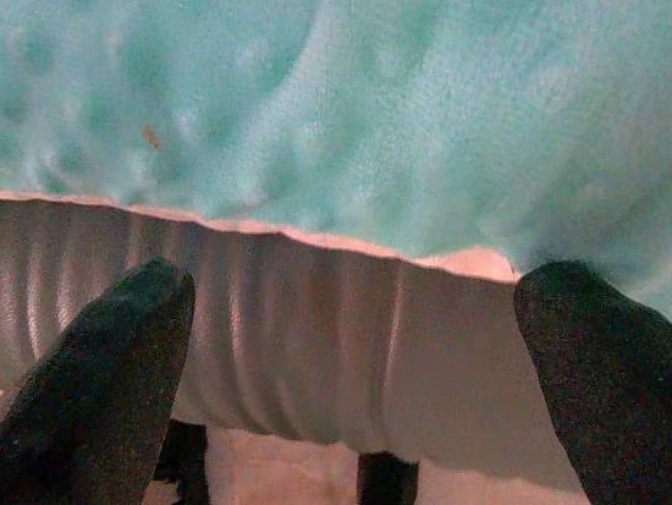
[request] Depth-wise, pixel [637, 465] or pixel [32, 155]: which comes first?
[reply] Pixel [637, 465]
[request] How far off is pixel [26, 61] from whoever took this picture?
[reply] 3.5 inches
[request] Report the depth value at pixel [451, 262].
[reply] 4.3 inches
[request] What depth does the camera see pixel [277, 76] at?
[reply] 3.2 inches
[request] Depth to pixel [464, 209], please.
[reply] 3.6 inches
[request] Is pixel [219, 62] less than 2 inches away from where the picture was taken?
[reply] No
